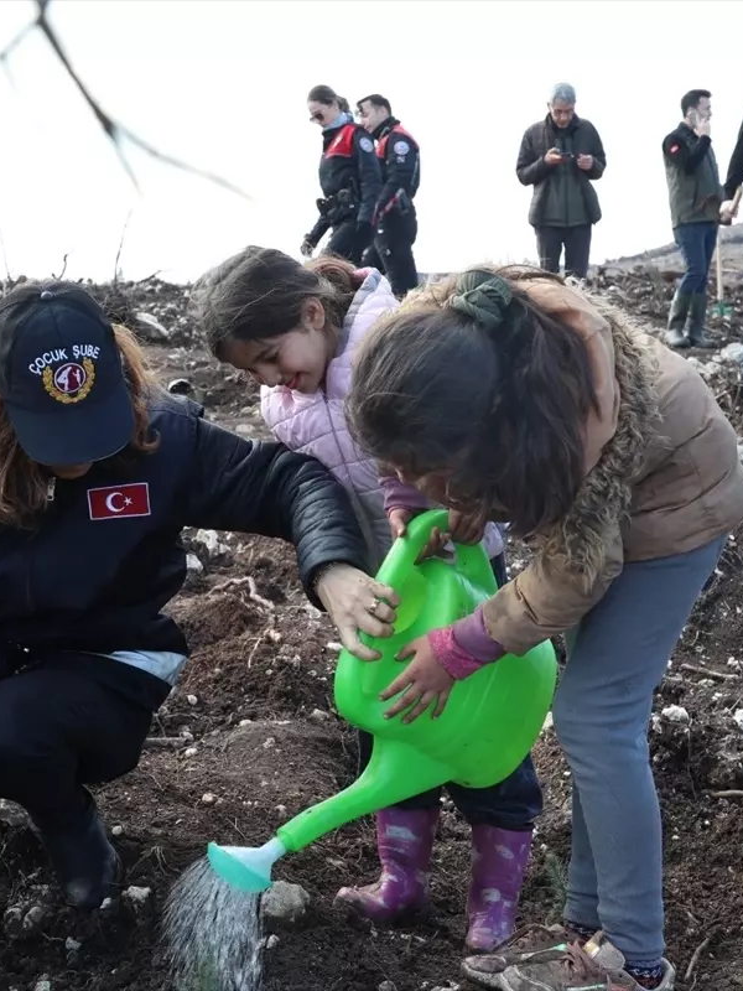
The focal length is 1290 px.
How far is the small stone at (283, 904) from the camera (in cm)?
224.8
